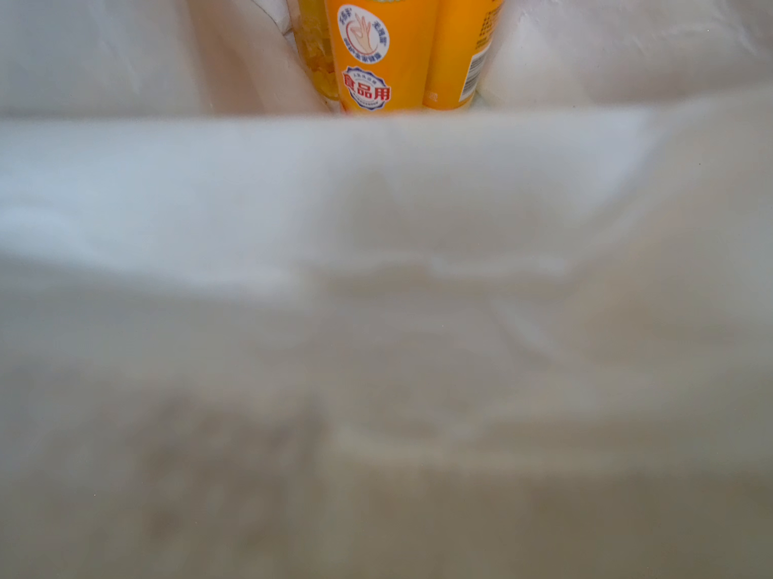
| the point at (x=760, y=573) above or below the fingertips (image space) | below |
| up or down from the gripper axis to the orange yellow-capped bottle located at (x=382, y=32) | up |
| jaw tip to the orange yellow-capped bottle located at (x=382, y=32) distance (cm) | 16.3 |
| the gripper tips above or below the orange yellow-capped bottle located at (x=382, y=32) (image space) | below |
